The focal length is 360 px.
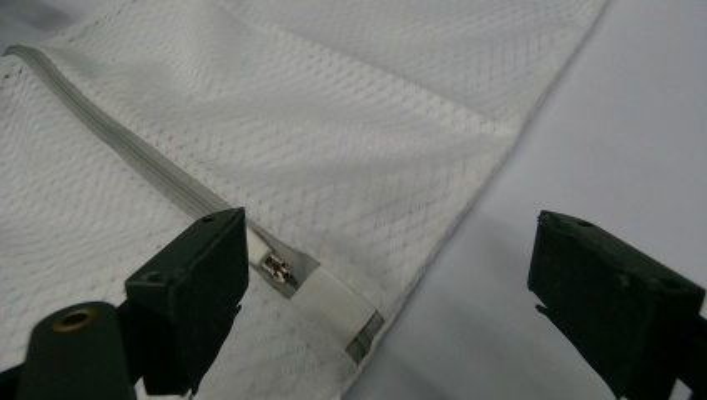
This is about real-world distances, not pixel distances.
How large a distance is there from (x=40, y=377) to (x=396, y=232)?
110mm

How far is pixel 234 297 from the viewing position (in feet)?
0.276

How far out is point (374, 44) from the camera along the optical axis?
0.206m

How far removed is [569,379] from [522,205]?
62mm

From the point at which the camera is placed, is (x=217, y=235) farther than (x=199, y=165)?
No

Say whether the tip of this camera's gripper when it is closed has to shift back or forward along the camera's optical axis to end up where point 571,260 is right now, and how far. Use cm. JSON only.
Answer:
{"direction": "back", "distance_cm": 3.5}

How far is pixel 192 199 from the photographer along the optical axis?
15.8cm

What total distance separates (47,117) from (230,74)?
0.104 meters

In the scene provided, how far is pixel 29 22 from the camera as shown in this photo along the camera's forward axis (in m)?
0.266

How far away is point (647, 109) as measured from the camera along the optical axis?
6.35 inches

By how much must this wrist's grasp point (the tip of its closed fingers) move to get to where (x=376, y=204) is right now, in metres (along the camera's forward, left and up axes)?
(0.036, -0.001, 0.005)

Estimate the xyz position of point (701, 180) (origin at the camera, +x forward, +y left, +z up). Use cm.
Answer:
(14.0, -13.5, 0.7)

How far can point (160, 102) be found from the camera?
0.193 m

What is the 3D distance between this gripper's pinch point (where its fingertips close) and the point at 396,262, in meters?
0.028

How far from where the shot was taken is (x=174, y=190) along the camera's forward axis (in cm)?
16.2

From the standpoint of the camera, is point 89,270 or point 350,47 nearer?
point 89,270

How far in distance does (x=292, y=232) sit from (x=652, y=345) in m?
0.112

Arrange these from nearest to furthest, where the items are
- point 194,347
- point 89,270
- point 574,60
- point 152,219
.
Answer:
point 194,347 < point 89,270 < point 152,219 < point 574,60

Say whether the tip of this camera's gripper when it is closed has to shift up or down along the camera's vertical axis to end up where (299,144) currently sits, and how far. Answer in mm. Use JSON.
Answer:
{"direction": "up", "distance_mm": 33}

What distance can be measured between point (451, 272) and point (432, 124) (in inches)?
2.80

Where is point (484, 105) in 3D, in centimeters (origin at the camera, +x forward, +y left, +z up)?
(17.1, -6.2, 4.5)

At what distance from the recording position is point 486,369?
113mm

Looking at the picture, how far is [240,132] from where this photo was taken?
6.90 inches

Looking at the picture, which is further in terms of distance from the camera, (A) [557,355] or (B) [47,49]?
(B) [47,49]

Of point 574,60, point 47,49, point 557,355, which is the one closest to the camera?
point 557,355

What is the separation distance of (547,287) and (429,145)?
88 millimetres

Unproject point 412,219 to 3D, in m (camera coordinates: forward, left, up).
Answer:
(0.143, -0.023, -0.008)
